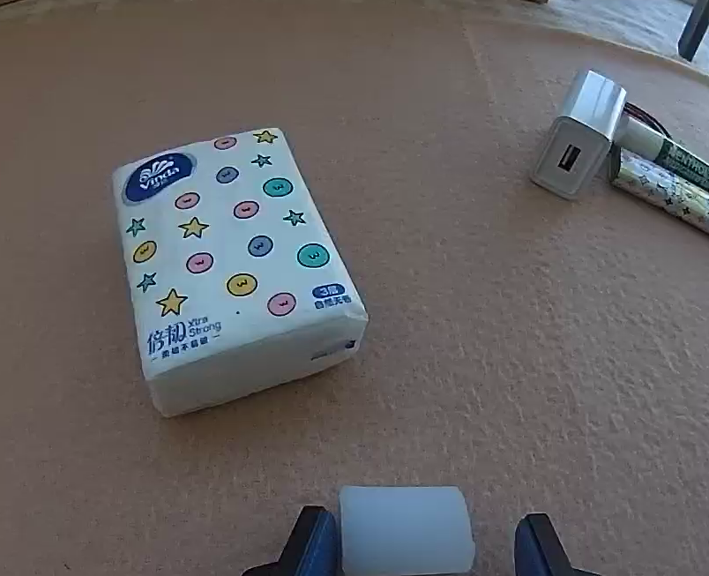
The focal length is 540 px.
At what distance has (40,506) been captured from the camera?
0.384 feet

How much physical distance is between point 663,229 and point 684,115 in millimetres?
121

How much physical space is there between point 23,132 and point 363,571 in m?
0.218

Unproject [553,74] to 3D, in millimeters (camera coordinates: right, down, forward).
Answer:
(101, -118, 261)

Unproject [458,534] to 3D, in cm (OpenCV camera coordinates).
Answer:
(2.3, 5.6, 11.3)

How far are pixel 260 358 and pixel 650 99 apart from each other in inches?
10.62

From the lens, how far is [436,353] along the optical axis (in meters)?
0.154

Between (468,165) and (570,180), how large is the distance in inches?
1.55

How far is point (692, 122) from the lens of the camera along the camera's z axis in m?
0.264

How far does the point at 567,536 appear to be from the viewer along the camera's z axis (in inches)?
4.93

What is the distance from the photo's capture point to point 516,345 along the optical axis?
6.26 inches

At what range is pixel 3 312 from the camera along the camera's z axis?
0.149m

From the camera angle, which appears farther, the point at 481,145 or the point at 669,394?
the point at 481,145

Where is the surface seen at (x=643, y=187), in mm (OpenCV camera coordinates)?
(119, -47, 204)

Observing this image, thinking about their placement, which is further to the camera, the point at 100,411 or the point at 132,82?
the point at 132,82

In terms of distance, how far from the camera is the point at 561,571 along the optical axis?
82 mm

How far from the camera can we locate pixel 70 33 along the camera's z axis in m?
0.251

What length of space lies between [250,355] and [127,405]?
44 millimetres

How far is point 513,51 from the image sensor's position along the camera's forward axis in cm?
26.9

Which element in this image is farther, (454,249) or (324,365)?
(454,249)

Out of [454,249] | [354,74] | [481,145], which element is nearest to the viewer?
[454,249]

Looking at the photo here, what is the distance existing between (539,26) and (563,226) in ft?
0.574

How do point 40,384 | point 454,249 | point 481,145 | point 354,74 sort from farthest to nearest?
point 354,74
point 481,145
point 454,249
point 40,384
